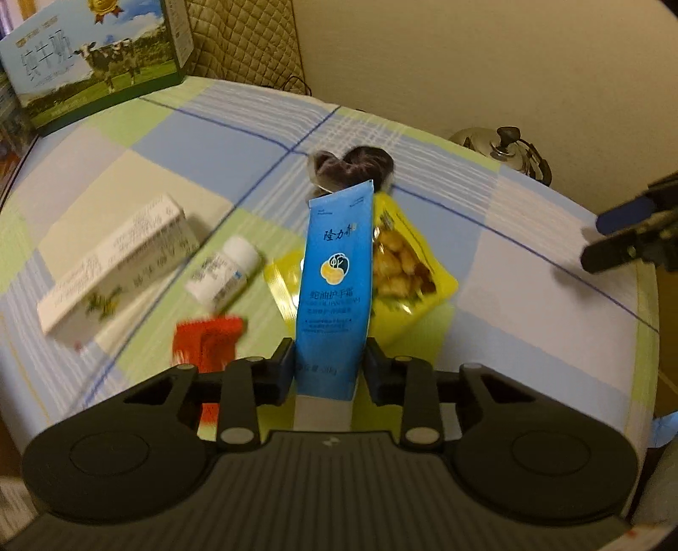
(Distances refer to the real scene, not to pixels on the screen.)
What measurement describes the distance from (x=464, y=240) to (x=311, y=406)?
0.155 metres

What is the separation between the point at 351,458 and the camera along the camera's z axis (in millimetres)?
54

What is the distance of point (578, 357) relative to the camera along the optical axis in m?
0.162

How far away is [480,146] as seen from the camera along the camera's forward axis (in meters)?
0.512

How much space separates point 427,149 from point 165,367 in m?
0.272

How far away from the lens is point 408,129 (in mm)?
281

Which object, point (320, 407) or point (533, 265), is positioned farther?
point (533, 265)

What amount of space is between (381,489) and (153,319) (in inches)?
7.30

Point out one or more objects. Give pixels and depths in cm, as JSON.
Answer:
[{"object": "yellow snack pouch", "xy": [406, 271], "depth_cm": 17.9}, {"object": "counter", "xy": [529, 305], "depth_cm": 18.4}]

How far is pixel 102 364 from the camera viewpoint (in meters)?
0.163

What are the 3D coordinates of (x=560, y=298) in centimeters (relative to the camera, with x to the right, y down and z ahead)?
(16.8, 2.2, 18.5)

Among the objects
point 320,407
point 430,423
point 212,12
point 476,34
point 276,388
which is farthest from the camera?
point 476,34

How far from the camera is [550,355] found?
16.5 centimetres

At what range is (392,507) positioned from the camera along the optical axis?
1.60 inches

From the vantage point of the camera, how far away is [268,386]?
9.9 cm

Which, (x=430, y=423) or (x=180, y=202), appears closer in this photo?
(x=430, y=423)

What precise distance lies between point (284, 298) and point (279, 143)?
0.154m

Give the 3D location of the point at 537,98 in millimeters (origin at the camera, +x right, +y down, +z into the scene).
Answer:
(459, -376, 516)
